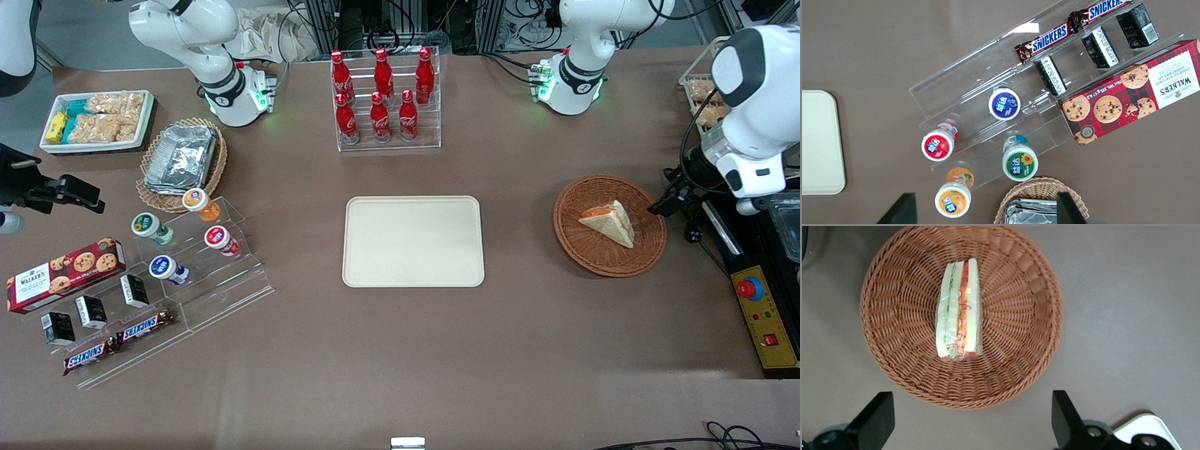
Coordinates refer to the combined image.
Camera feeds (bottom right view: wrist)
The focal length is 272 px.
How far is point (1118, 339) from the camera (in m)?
0.46
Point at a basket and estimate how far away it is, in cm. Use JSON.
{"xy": [1020, 268], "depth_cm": 42.1}
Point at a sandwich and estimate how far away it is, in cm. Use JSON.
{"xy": [958, 310], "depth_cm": 35.3}
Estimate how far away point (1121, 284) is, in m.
0.45
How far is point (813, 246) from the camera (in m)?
0.42
